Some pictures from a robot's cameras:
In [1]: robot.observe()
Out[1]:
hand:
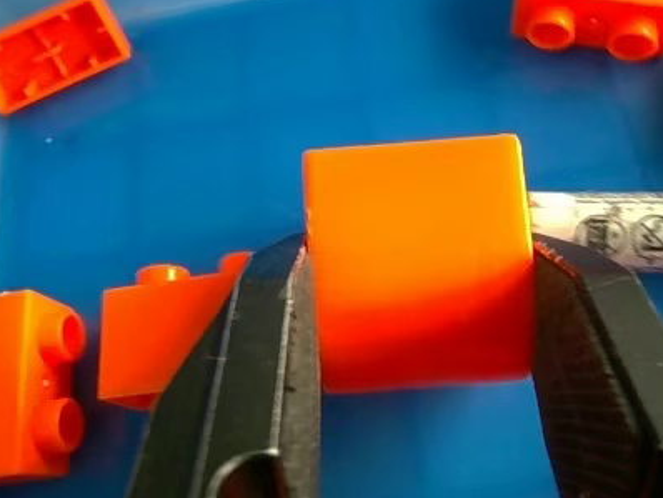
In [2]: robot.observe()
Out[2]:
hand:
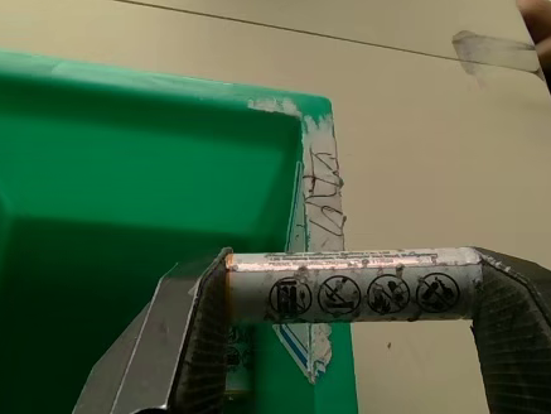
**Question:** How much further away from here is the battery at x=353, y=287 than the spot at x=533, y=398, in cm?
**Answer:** 2.3 centimeters

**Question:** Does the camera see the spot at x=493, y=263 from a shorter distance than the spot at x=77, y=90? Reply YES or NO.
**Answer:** YES

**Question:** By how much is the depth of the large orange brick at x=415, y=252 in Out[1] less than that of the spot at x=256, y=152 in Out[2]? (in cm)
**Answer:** 7.8 centimeters

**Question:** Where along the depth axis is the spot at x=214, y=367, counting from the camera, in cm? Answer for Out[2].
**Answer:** 7.8 centimeters

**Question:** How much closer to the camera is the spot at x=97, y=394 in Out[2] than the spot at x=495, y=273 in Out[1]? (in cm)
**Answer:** 2.7 centimeters

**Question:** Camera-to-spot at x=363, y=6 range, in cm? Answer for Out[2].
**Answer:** 32.3 centimeters

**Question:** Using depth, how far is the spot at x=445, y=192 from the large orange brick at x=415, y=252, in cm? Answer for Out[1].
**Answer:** 0.9 centimeters

